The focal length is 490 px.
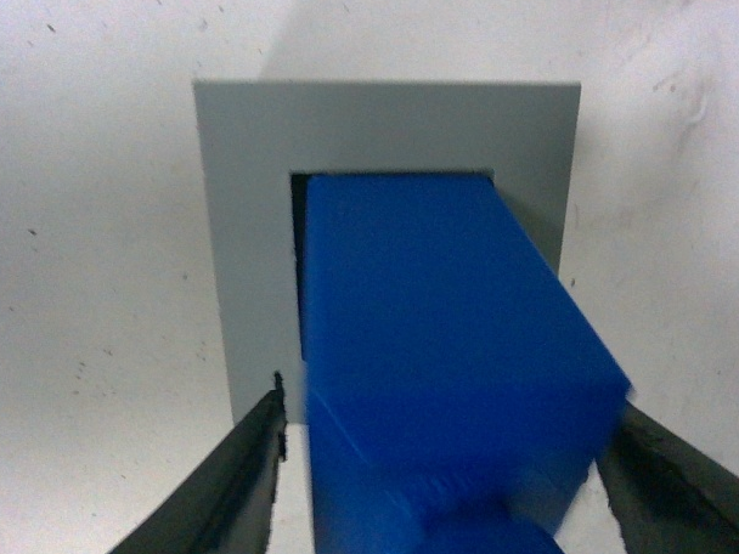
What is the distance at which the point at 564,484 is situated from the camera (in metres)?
0.080

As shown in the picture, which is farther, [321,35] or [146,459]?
[146,459]

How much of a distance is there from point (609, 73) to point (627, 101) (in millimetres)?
14

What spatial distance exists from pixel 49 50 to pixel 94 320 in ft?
0.332

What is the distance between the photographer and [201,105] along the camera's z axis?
113 mm

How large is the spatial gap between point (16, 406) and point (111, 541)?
0.082 meters

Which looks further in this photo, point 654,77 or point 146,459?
point 146,459

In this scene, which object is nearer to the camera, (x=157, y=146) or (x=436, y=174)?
(x=436, y=174)

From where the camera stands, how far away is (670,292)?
226mm

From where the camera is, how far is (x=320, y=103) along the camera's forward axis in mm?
114

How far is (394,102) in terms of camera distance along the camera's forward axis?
0.377 ft

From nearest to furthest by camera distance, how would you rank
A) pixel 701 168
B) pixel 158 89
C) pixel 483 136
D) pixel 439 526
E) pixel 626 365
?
pixel 439 526, pixel 483 136, pixel 158 89, pixel 701 168, pixel 626 365

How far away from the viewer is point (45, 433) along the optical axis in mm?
212

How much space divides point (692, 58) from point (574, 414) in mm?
190

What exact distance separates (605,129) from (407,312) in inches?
6.48

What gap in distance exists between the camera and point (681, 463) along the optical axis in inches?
2.87

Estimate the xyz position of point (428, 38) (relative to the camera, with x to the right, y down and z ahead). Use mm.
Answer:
(22, -89, 181)

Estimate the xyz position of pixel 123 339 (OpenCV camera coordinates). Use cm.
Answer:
(-10.4, 2.6, 20.3)

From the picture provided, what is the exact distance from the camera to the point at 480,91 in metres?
0.116

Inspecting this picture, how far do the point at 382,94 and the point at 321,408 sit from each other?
77 mm

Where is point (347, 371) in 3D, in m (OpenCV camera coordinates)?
(-0.003, 0.014, 0.070)

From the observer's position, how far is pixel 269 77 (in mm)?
180

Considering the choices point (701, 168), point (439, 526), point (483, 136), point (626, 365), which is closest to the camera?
point (439, 526)
